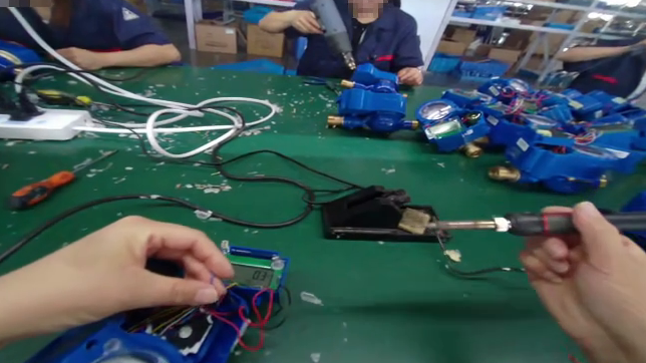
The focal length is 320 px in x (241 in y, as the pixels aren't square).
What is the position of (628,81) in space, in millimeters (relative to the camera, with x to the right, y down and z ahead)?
(1332, -589, 1369)

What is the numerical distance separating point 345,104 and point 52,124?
517mm

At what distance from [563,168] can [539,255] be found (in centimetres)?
35.8

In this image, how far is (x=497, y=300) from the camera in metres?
0.356

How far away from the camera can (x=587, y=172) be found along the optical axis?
53.1 centimetres

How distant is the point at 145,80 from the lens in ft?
2.752

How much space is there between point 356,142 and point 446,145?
0.575 feet

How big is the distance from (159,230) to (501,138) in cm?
64.1

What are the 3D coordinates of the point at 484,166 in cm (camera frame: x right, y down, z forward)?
(31.9, -4.3, 63.8)

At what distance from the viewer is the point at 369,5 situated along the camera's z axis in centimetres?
99.7

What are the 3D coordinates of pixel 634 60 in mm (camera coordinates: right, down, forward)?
(1393, -725, 1392)

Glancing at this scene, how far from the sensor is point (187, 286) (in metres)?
0.206

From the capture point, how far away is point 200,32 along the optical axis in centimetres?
375.2

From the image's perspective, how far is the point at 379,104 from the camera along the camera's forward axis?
657 mm

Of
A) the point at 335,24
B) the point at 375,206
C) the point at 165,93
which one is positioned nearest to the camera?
the point at 375,206

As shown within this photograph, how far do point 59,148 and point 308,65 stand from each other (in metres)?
1.052

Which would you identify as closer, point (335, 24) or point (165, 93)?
point (165, 93)

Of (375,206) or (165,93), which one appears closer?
(375,206)

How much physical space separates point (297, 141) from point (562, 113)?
62.2cm

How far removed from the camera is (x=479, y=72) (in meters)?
4.550

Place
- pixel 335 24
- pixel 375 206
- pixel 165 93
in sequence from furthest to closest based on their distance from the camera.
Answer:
pixel 335 24 → pixel 165 93 → pixel 375 206

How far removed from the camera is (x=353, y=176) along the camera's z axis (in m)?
0.529
